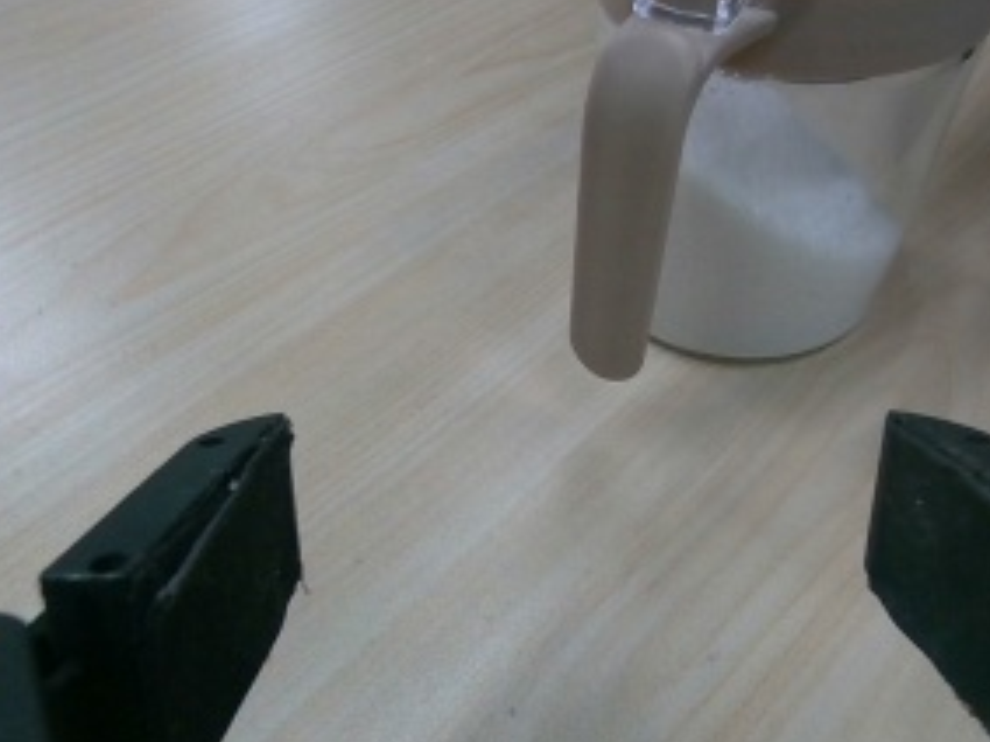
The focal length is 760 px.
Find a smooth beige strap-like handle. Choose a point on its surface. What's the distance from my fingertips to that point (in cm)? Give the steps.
Where the fingertips would meet: pixel (593, 442), depth ≈ 11.2 cm
Smooth beige strap-like handle: pixel (662, 57), depth ≈ 11.9 cm
Ahead = object depth − fingertip depth = 11.9 − 11.2 = 0.7 cm
Right of the fingertips ≈ 1.2 cm
Down from the fingertips ≈ -6.0 cm
Straight-line distance = √(ahead² + right² + down²) = √(0.7² + 1.2² + (-6.0)²) = 6.2 cm
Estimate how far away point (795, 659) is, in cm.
14.4
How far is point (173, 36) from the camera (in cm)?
33.2
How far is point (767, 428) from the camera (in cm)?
18.1
